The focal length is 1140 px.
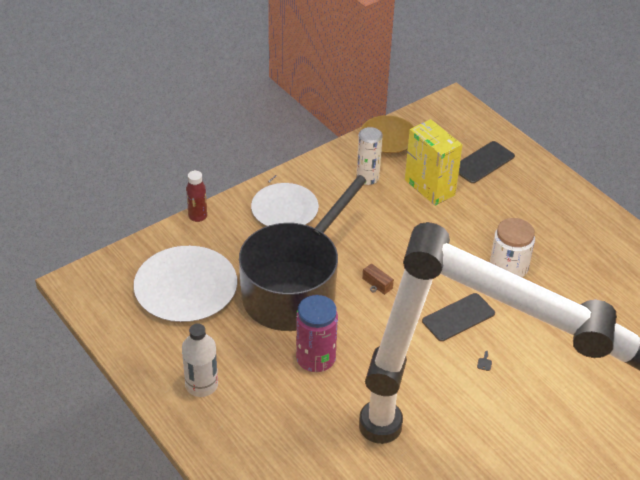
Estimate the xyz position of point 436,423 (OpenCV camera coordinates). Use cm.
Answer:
(22.0, 34.6, 215.7)

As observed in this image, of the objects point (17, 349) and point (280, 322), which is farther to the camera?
point (17, 349)

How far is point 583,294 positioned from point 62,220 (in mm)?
2035

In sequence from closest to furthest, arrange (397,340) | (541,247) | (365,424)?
1. (397,340)
2. (365,424)
3. (541,247)

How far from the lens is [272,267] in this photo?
7.965 feet

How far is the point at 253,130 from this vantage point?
420.2cm

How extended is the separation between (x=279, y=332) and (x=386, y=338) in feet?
1.352

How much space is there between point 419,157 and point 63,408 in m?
1.393

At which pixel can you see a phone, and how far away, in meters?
(458, 317), 2.334 meters

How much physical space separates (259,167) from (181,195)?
0.998 ft

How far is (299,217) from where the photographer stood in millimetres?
2538

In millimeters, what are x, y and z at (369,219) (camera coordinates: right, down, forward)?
(110, -46, 2544)

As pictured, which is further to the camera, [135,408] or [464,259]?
[135,408]

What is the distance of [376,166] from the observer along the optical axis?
8.484 ft

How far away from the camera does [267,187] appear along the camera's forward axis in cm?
258.8

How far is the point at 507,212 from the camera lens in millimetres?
2570

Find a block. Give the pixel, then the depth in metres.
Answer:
(378, 278), 2.375 metres

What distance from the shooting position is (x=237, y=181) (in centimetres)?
400.3

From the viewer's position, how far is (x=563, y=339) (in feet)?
7.579
